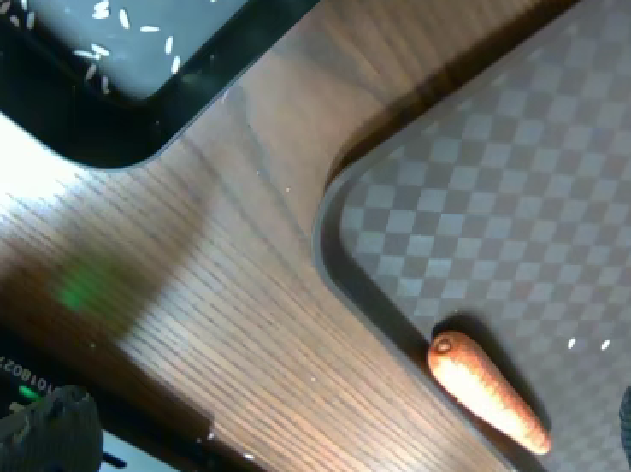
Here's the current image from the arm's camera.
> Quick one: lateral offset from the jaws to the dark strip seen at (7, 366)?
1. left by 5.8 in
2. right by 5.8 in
1. left by 5.8 in
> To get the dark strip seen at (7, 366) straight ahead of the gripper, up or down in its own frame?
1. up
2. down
2. down
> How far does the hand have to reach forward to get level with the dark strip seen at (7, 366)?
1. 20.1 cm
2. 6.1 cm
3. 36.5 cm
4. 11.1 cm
4. 11.1 cm
